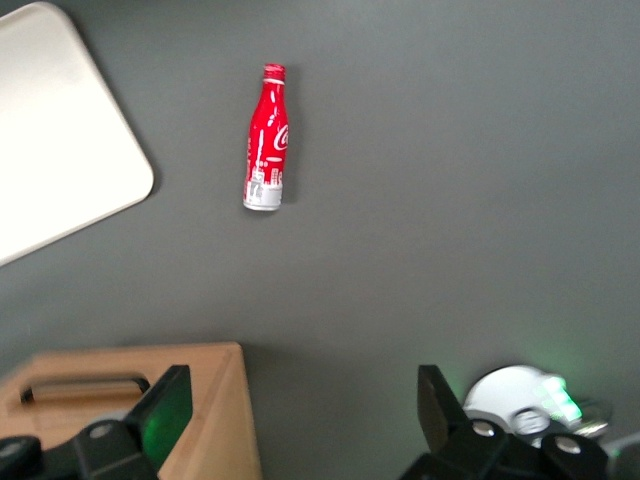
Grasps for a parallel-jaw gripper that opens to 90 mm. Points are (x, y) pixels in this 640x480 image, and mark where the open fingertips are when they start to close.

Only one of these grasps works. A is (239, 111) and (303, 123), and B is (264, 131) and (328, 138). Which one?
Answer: A

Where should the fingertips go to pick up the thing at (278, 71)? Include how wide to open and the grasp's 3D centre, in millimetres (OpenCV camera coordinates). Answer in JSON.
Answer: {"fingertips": [[242, 135], [295, 142]], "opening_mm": 70, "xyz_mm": [-74, -135, 514]}

